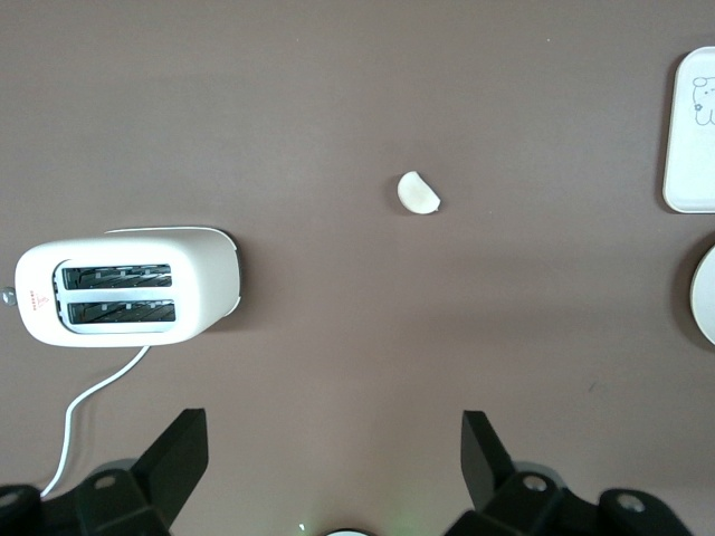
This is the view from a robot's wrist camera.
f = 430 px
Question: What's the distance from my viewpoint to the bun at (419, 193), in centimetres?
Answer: 60.6 cm

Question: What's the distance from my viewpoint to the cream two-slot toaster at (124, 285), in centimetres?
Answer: 53.9 cm

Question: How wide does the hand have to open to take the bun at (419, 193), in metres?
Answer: 0.042 m

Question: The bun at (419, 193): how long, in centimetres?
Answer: 6.3 cm

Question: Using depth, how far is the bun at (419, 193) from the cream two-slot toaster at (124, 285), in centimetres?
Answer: 40.4 cm

